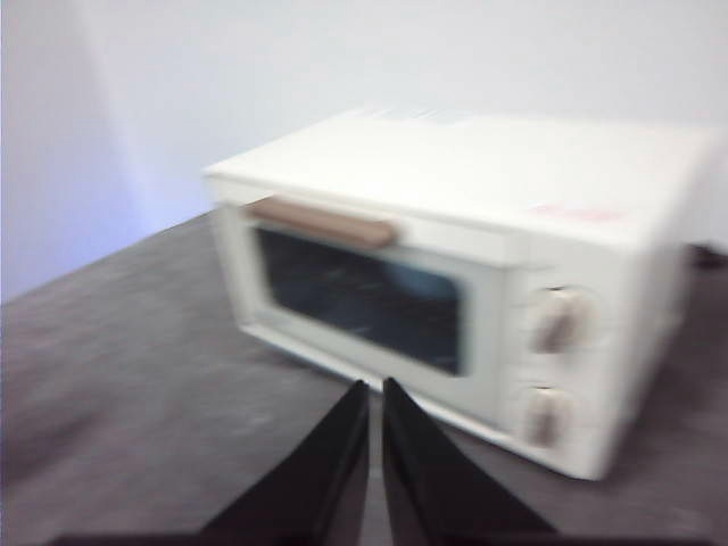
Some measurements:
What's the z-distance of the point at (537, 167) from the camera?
35.6 centimeters
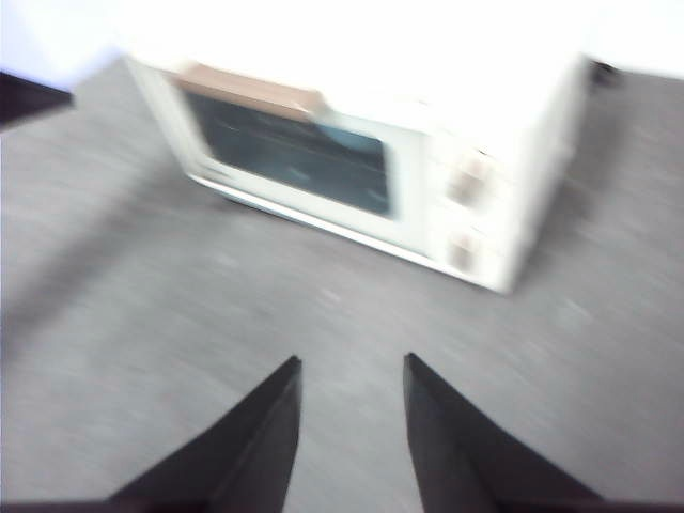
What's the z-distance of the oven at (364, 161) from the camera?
38.5 centimeters
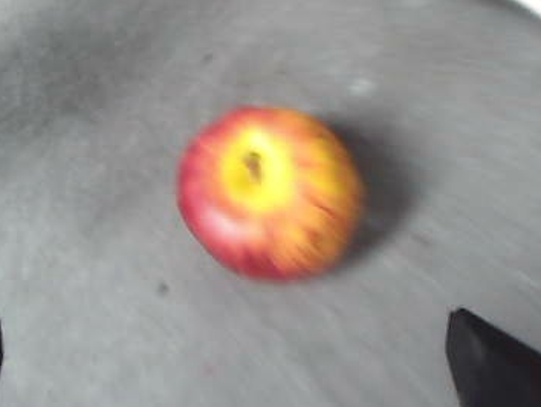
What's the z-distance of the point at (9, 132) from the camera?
37.7 centimeters
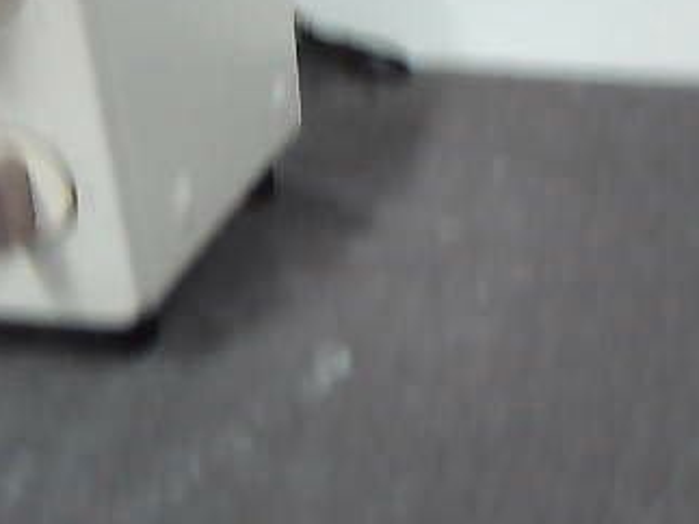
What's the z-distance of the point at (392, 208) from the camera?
49.8 centimeters
